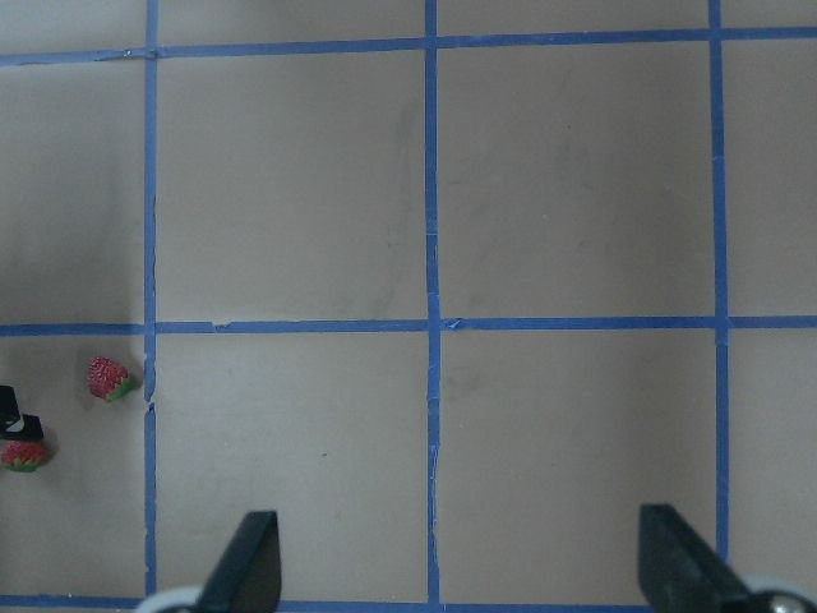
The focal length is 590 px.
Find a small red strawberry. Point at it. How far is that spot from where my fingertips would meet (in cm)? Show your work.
Where the fingertips would meet: pixel (455, 522), depth ≈ 16.0 cm
Small red strawberry: pixel (109, 379), depth ≈ 48.4 cm
Forward = object depth − fingertip depth = 48.4 − 16.0 = 32.4 cm
Right of the fingertips ≈ -25.8 cm
Down from the fingertips ≈ 0.1 cm
Distance = √(forward² + right² + down²) = √(32.4² + (-25.8)² + 0.1²) = 41.4 cm
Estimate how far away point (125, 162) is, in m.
0.513
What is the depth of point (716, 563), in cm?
11.6
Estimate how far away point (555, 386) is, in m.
0.495
